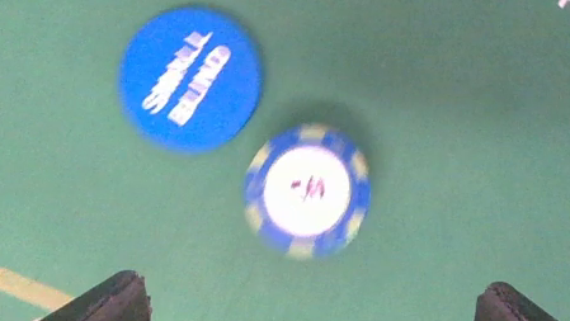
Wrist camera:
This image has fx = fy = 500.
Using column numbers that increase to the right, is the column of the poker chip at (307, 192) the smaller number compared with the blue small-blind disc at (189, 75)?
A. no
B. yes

A.

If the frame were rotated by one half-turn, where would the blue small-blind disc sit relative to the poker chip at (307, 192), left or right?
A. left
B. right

B.

